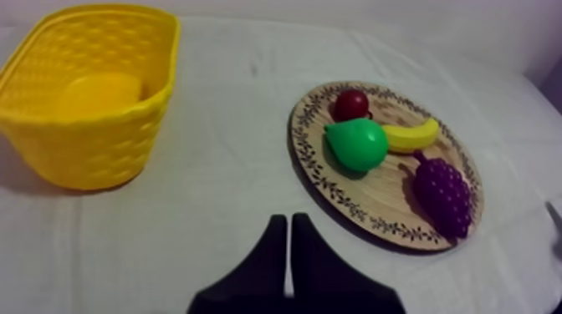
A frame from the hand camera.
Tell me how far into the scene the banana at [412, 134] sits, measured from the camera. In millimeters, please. Approx. 447 mm.
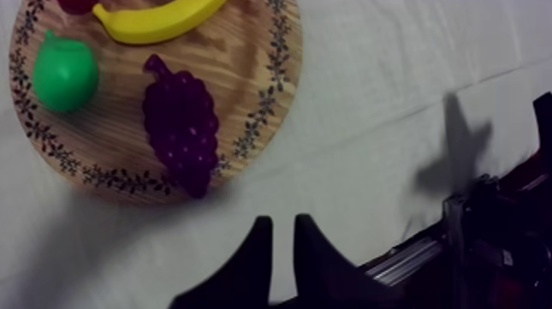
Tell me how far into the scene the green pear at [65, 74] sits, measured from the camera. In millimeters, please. Approx. 240 mm.
